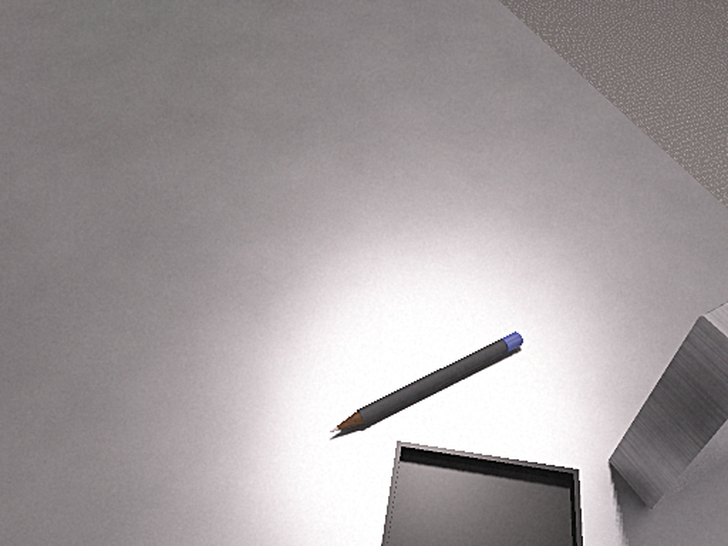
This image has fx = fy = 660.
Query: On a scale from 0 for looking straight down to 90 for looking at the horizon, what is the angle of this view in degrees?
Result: 42 deg.
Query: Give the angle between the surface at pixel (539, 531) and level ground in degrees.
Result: 0 deg.
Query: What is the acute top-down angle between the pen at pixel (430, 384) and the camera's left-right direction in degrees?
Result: 29 deg.
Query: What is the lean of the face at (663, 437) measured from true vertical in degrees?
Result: 0 deg.
